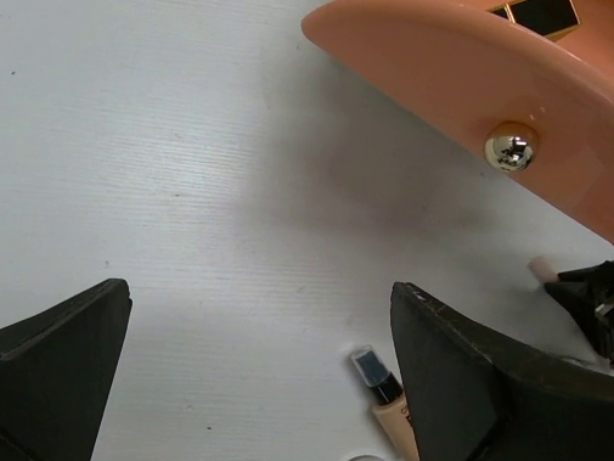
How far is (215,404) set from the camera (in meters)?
0.354

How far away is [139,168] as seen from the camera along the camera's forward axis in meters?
0.366

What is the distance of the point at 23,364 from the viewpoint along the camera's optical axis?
3.39 inches

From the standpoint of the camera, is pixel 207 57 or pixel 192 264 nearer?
pixel 192 264

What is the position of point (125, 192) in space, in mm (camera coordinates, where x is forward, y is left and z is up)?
(360, 140, 29)

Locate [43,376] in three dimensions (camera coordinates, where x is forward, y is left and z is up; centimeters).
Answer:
(9.4, 5.4, -3.0)

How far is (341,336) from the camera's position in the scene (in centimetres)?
39.0

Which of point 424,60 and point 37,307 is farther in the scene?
point 37,307

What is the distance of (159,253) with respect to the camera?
0.360 m

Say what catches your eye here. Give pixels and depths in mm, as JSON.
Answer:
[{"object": "foundation bottle", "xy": [390, 410], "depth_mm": 360}]

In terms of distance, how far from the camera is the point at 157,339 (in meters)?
0.350

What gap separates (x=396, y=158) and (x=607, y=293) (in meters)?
0.190

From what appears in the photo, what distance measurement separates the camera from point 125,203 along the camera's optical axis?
0.359 meters

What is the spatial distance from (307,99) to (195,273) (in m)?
0.177

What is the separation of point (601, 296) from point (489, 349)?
0.953ft

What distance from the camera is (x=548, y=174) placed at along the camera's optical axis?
238 millimetres

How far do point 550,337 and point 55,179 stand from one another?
0.443m

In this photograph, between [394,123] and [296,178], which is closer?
[296,178]
